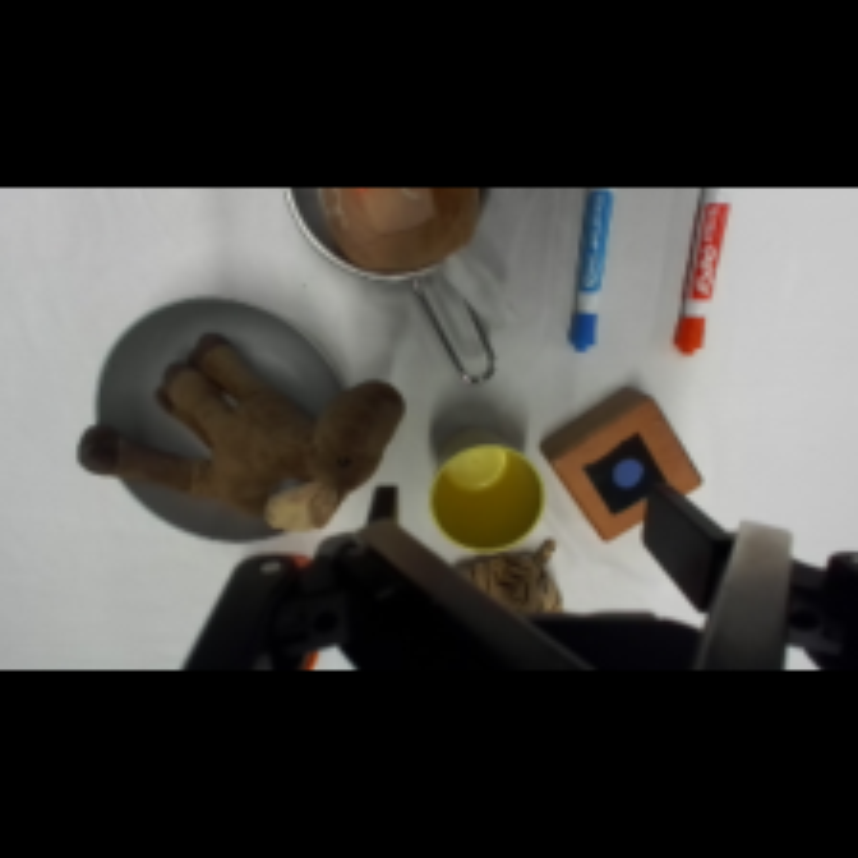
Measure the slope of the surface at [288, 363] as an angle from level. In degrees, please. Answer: Approximately 6 deg.
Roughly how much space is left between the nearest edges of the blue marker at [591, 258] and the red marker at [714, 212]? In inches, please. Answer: Approximately 2.5 inches.
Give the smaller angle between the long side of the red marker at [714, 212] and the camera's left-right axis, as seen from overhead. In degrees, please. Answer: Approximately 86 deg.
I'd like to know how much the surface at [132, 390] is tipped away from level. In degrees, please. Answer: Approximately 30 deg.
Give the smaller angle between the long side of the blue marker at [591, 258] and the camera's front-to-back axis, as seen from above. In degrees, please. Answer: Approximately 2 deg.
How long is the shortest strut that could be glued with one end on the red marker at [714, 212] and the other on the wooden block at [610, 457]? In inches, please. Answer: Approximately 1.7 inches.
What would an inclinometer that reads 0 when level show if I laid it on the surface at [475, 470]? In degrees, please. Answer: Approximately 2 deg.
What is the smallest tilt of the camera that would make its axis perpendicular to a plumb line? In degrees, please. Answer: Approximately 75 deg.
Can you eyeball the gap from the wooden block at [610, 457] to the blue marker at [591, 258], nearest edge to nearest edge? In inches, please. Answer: Approximately 1.8 inches.
